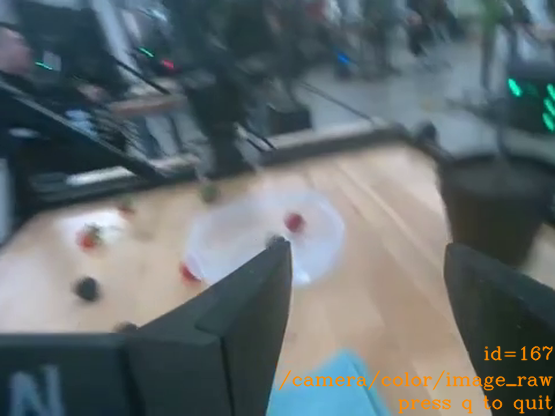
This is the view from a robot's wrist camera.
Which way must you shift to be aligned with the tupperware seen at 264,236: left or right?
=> left
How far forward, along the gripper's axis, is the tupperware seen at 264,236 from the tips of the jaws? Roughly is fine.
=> 35 cm
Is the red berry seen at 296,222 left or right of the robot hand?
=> left
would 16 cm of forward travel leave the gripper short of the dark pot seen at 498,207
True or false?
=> true
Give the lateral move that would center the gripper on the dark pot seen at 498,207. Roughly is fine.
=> 14 cm to the right
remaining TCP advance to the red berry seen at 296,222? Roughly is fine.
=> 36 cm
